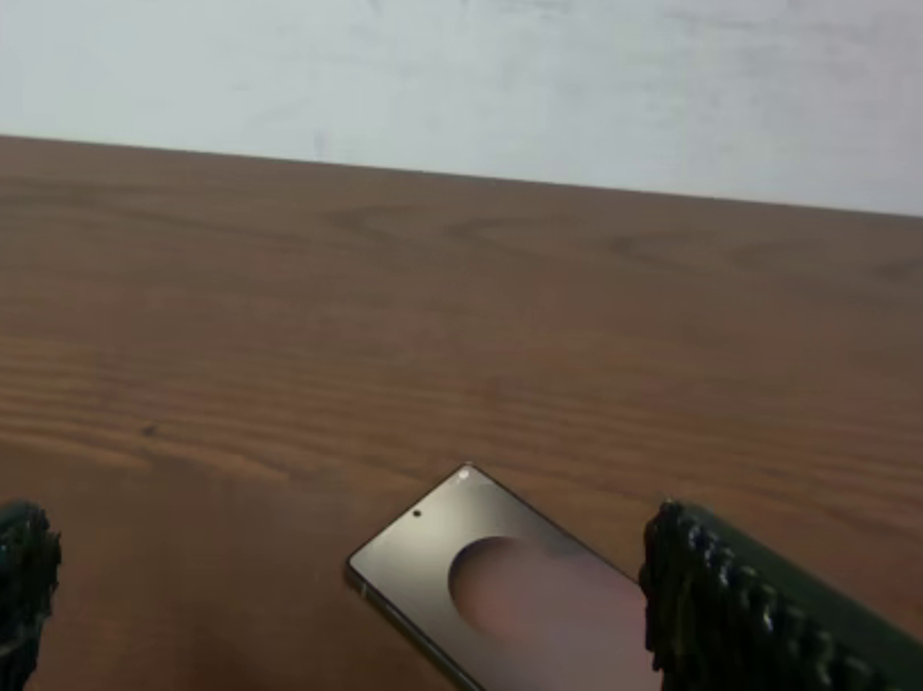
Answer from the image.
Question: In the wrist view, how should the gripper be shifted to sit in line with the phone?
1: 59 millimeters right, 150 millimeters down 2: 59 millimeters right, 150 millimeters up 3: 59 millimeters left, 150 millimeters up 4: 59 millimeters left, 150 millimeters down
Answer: 1

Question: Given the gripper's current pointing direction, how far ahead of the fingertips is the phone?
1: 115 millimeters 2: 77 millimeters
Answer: 1

